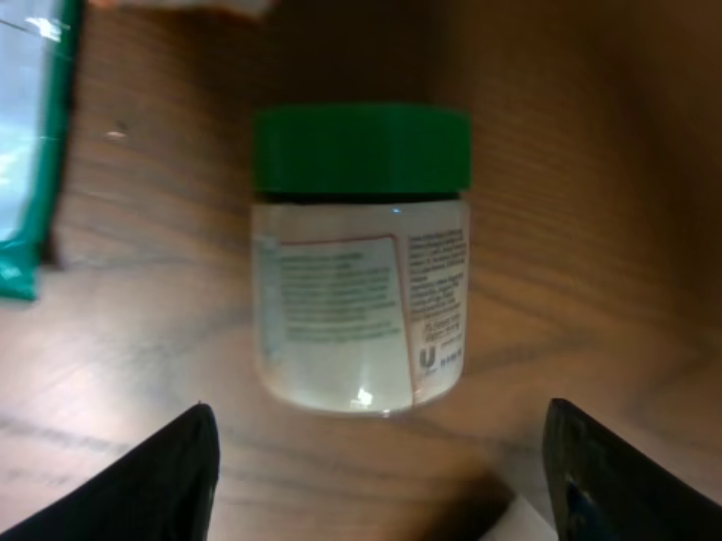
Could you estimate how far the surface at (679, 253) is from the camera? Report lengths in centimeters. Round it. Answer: 24cm
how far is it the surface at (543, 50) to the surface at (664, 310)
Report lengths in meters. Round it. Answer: 0.15m
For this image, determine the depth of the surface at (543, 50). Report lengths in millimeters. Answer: 200mm
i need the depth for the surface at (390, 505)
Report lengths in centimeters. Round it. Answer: 22cm
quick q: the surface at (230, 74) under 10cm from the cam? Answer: No
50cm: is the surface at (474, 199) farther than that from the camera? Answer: No
